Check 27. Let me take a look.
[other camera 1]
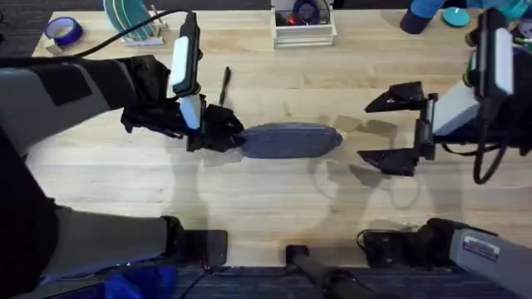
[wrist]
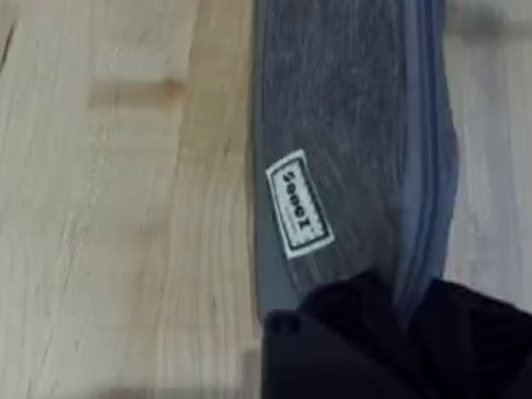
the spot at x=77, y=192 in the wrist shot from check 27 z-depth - 0.271 m
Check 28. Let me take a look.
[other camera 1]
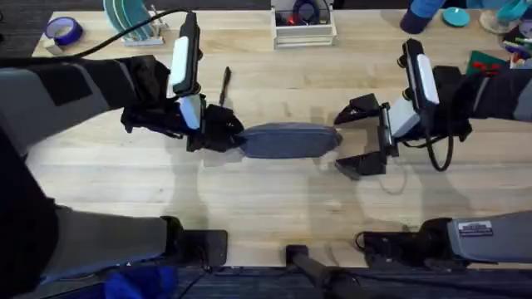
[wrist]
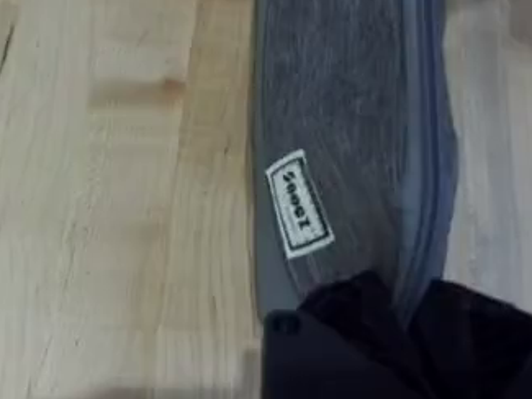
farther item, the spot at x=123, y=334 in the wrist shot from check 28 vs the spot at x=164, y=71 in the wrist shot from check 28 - The spot at x=164, y=71 in the wrist shot from check 28
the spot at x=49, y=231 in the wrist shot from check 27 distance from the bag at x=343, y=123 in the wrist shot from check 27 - 0.141 m
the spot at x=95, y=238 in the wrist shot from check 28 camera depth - 0.262 m
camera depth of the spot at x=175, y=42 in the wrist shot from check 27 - 0.305 m
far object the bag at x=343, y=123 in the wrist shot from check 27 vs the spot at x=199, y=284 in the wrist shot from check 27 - The spot at x=199, y=284 in the wrist shot from check 27
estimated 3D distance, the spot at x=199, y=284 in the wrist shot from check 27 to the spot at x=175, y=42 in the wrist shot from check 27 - 0.127 m
